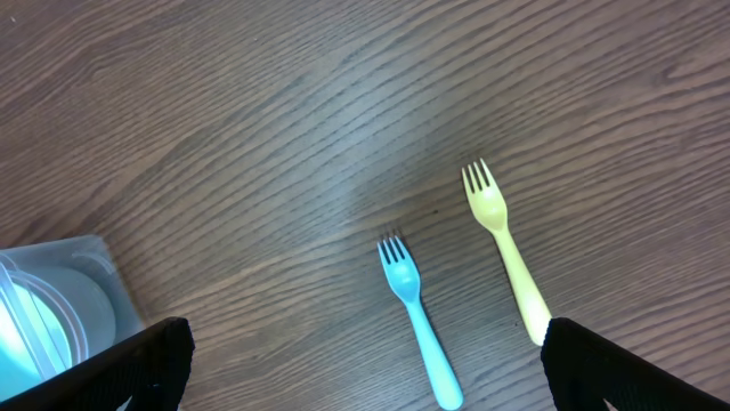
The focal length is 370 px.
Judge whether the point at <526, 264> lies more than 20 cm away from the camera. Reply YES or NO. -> YES.
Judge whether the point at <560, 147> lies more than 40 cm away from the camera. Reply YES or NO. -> NO.
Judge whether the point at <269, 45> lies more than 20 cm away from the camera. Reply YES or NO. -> YES.
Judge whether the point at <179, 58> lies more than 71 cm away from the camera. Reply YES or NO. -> NO.
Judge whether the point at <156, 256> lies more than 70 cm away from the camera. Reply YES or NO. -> NO.
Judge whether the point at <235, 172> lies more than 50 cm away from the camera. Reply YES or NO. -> NO.
